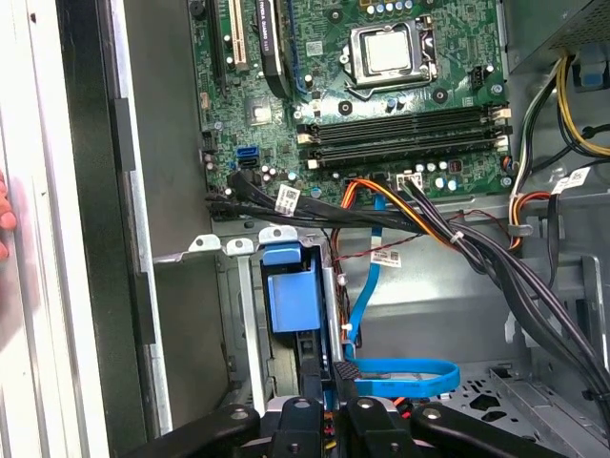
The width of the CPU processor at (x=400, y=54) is 52 millimetres.
